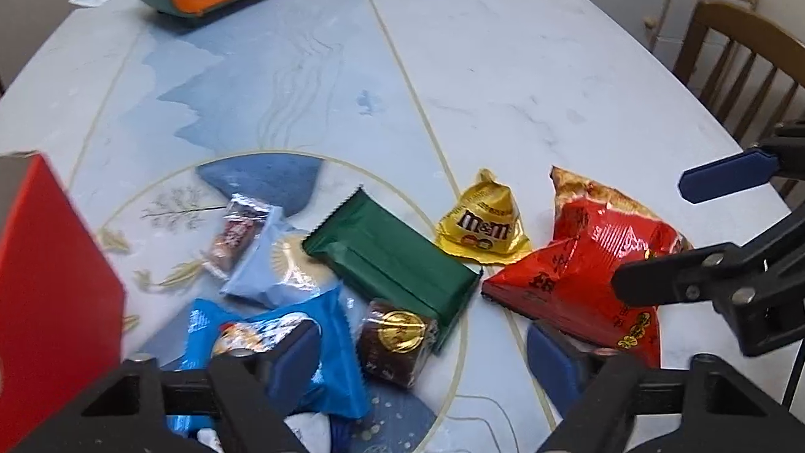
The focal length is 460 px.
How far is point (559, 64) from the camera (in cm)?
43.9
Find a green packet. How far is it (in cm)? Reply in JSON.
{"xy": [392, 267], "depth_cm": 23.6}
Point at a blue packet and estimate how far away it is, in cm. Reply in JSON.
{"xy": [337, 350], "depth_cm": 19.2}
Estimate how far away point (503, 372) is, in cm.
22.2
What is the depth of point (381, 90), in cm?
37.9
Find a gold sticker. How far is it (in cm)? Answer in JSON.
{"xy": [395, 341], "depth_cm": 20.0}
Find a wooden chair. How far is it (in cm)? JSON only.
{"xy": [761, 67], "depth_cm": 72.1}
